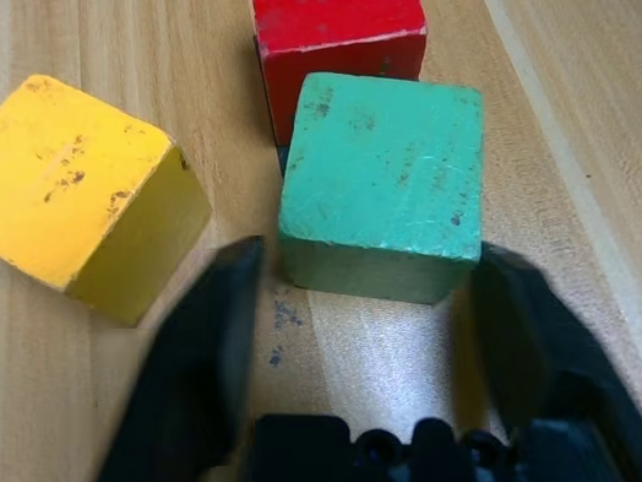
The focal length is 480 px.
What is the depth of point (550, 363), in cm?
7.5
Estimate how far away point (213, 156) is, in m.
0.145
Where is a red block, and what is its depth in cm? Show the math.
Location: (337, 4)
Endpoints: (257, 42), (424, 19)
Size in the image = √((424 − 257)² + (42 − 19)²) = 169 px
Physical size ≈ 3.9 cm
Distance = focal length × physical size ÷ size in the image = 480 × 3.9 ÷ 169 = 11.1 cm
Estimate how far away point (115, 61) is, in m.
0.158
